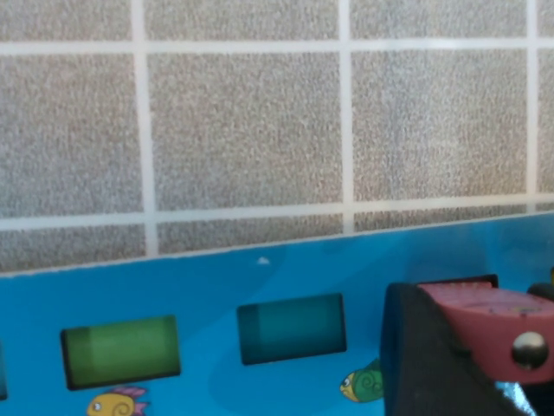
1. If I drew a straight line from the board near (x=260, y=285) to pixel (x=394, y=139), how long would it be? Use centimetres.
About 5.0 centimeters.
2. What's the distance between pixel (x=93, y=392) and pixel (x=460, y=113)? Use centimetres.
About 11.2 centimeters.
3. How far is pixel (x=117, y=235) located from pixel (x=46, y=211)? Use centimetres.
About 1.7 centimeters.
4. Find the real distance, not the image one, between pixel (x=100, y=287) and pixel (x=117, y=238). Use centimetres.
About 1.2 centimeters.
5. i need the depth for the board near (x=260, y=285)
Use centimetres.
About 12.4 centimeters.
